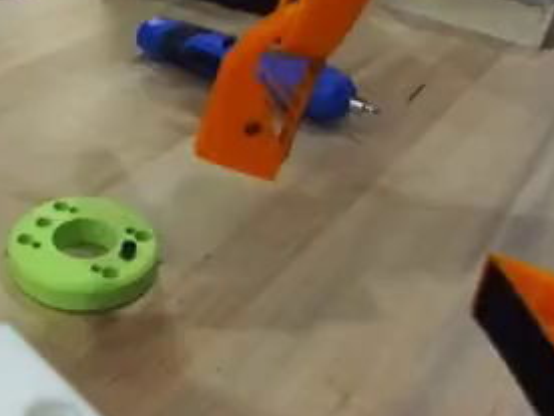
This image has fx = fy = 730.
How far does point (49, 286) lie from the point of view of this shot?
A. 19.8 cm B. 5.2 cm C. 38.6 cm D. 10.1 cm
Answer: C.
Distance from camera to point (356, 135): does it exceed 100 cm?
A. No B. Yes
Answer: A.
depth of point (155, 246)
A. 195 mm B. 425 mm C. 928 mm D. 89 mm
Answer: B.
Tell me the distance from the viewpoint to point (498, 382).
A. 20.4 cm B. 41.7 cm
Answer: B.
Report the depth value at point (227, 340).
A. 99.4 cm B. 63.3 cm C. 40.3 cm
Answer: C.
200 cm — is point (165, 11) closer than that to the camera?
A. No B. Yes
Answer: B.
